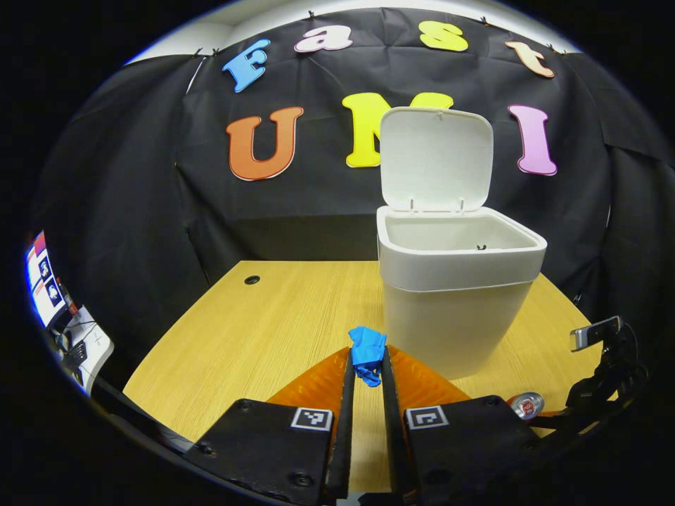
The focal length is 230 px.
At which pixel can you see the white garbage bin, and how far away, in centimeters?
(454, 299), 19.8 centimeters

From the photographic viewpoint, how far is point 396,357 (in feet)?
0.395

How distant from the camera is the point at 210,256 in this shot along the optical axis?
83.7 cm

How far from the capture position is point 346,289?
60.3 cm

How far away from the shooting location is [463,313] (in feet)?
0.677

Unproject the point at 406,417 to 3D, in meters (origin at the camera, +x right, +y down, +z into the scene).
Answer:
(0.022, 0.067, 0.057)

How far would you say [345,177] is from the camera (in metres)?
0.630

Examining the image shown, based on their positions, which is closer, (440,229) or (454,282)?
(454,282)

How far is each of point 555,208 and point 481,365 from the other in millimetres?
702

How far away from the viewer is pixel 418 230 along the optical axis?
356 millimetres

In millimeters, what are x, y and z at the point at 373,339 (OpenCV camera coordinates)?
(22, 66, 139)

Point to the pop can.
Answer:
[526, 404]

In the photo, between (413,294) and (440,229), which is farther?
(440,229)

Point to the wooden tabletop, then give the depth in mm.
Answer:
(259, 323), 494 mm

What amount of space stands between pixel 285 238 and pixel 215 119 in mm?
598

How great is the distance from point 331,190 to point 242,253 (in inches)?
17.00

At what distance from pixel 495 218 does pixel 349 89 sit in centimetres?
58.9

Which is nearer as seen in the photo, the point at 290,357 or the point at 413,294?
the point at 413,294

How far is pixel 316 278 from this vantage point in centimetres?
66.9

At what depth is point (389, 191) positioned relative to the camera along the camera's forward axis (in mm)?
346
